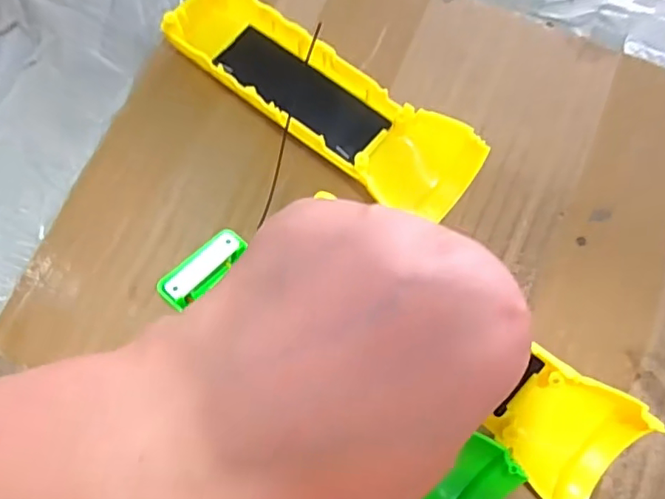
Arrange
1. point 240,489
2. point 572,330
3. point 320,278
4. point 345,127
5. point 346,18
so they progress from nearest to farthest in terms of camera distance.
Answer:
point 240,489
point 320,278
point 572,330
point 345,127
point 346,18

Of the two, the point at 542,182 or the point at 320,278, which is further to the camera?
the point at 542,182

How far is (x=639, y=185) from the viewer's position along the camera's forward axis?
26.7 cm

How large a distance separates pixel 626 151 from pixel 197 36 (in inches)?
8.51

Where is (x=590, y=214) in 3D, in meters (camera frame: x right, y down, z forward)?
(0.121, -0.016, 0.262)

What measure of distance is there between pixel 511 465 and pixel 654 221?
0.137 metres

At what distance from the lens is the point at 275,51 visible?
11.33 inches

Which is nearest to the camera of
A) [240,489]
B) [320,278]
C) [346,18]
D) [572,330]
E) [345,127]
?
[240,489]

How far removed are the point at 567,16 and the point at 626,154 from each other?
0.087m

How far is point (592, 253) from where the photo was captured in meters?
0.255

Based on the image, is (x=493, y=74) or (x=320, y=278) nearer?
(x=320, y=278)

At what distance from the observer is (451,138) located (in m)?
0.254

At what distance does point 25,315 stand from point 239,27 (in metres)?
0.173

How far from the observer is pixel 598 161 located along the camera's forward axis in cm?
27.2

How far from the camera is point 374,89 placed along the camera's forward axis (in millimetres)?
264

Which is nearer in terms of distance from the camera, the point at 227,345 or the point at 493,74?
the point at 227,345

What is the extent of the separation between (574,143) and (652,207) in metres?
0.047

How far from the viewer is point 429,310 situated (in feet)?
0.438

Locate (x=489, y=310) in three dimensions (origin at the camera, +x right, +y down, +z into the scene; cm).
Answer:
(4.0, 1.6, 14.0)

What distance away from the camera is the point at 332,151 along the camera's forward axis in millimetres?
258

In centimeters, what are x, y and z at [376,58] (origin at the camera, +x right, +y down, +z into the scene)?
(2.2, -9.5, 29.0)

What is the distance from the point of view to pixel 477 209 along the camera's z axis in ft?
0.869

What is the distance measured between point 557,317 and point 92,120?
0.247m
